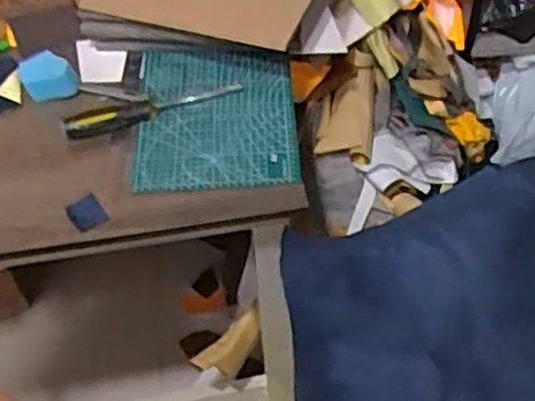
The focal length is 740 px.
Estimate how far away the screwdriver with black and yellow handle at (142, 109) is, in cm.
103.5
